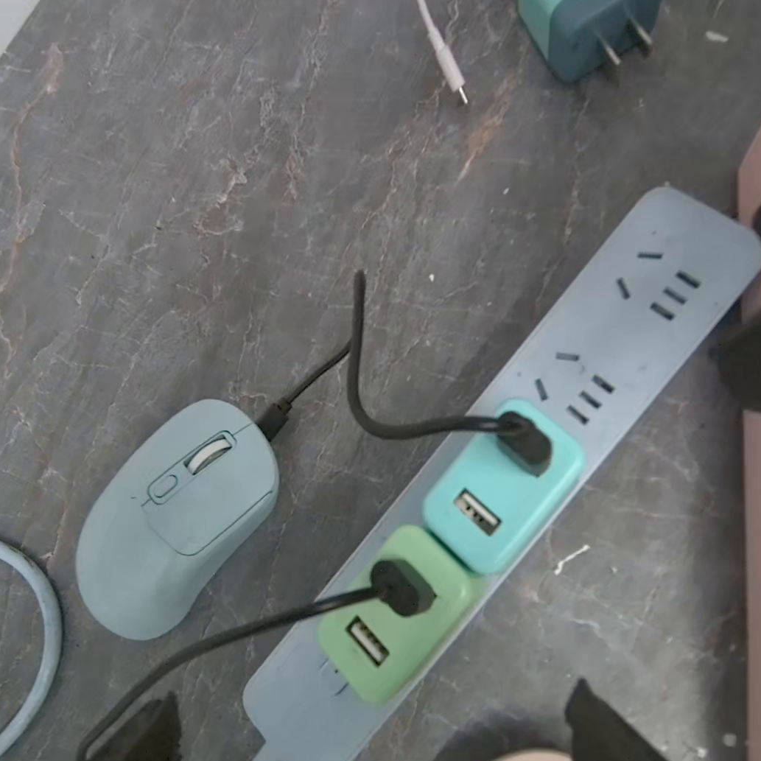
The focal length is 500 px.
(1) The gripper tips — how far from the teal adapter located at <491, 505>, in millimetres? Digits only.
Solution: 54
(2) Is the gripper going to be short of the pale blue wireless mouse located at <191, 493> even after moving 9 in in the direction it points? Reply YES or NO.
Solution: NO.
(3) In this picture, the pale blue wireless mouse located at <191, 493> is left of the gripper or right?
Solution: left
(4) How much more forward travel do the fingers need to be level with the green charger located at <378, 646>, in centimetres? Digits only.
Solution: 2.9
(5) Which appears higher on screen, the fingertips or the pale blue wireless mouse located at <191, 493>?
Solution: The pale blue wireless mouse located at <191, 493>.
